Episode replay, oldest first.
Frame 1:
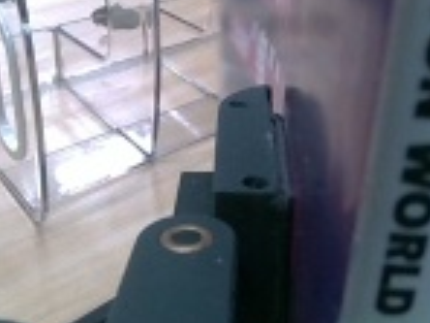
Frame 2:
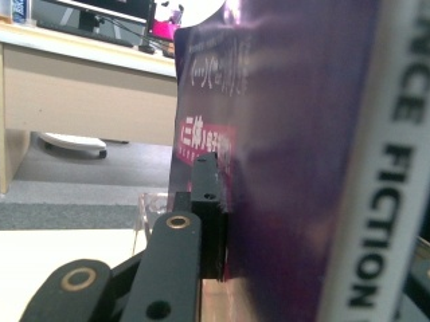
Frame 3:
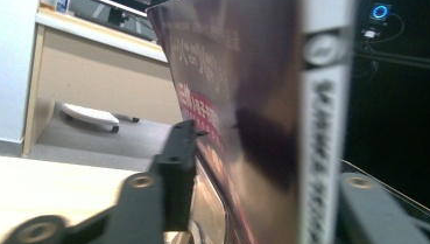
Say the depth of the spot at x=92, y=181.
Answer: 34.2 centimeters
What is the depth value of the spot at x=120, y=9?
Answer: 156.9 centimeters
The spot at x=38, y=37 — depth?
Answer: 112.3 centimeters
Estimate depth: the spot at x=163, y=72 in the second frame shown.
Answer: 130.0 centimeters
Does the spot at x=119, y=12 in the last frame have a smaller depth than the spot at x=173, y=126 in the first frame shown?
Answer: no
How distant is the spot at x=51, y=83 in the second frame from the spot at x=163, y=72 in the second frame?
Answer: 46.9 centimeters
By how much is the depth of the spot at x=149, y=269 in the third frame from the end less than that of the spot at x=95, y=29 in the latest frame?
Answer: 114.1 centimeters
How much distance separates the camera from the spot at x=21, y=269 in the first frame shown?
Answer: 31.2 centimeters
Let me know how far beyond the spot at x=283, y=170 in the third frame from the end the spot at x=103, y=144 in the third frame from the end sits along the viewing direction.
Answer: 30.9 centimeters
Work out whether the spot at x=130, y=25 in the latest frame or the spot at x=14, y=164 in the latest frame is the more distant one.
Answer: the spot at x=130, y=25 in the latest frame
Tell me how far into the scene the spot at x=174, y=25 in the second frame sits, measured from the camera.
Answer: 160.0 centimeters
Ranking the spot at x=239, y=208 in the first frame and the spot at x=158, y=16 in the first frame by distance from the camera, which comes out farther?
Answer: the spot at x=158, y=16 in the first frame
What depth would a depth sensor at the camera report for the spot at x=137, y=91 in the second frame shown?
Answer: 131.4 centimeters
